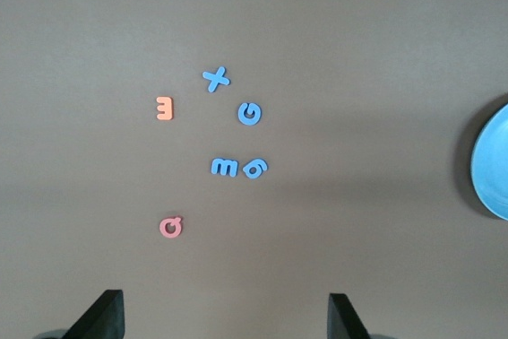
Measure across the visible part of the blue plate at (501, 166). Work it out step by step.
Physical span ≈ 16.2 cm
Edges: (501, 108), (501, 218)
Span in pixels = 218 - 108 = 110 px
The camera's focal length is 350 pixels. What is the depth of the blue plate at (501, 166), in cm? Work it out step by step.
Distance from the camera = focal length · physical span / span in pixels = 350 · 16.2 / 110 = 51.5 cm
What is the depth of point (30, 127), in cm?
50.8
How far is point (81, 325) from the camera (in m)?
0.119
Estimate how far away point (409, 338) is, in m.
0.595
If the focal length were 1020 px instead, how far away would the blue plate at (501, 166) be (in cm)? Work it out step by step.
Distance from the camera = focal length · physical span / span in pixels = 1020 · 16.2 / 110 = 150.2 cm
